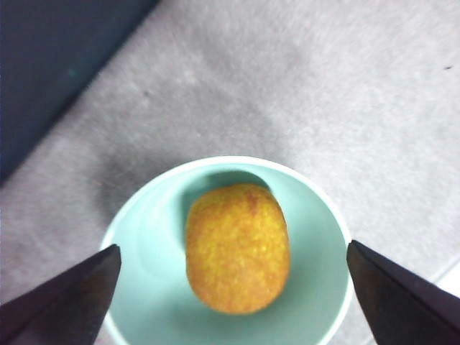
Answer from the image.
Compute the depth of the orange-brown fruit at (237, 246) in camera coordinates.
Options: 3.6 cm | 7.6 cm | 16.0 cm | 1.7 cm
16.0 cm
Compute the depth of the teal bowl at (152, 238) in camera coordinates.
Options: 18.7 cm | 55.2 cm | 32.1 cm
18.7 cm
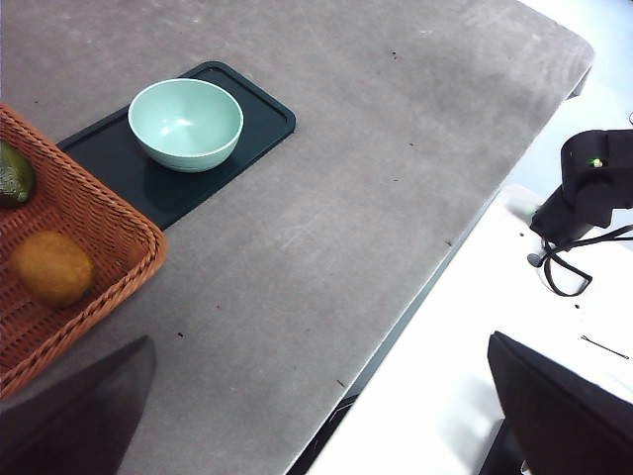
Compute the depth of the yellowish fruit at (52, 268) in camera coordinates.
Options: 37.7 cm | 24.5 cm
37.7 cm
